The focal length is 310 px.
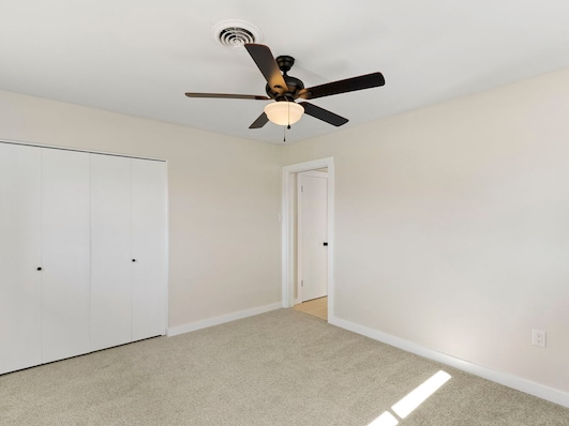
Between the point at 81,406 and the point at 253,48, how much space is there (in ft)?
8.33

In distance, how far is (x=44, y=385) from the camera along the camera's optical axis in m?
2.39

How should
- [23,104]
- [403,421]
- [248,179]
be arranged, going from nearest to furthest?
[403,421] → [23,104] → [248,179]

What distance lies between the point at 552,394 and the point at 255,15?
10.3 ft

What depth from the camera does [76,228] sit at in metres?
2.90

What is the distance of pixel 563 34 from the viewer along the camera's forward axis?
181cm

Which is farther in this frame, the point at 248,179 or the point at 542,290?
the point at 248,179

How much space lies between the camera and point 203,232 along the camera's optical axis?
3727mm

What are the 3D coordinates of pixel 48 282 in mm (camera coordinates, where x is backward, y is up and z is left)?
(-2757, -618, 2108)

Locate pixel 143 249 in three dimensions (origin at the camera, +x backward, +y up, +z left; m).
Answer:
(-3.31, -0.40, 1.51)

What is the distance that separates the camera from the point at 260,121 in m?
2.35

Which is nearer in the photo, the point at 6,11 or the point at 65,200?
the point at 6,11

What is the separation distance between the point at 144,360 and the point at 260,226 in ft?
6.88

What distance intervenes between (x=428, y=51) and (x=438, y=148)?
1.10m

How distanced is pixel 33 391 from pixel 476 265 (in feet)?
11.9

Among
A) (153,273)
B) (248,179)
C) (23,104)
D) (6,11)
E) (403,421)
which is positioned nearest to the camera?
(6,11)

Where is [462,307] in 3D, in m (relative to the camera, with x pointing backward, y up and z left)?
(-2.70, -0.82, -1.54)

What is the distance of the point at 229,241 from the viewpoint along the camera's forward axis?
3.96 meters

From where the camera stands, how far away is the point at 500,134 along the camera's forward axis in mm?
2480

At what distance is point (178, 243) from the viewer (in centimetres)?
352

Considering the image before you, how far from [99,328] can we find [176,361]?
0.88m

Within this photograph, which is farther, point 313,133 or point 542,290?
point 313,133

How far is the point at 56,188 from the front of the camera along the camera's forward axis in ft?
9.20
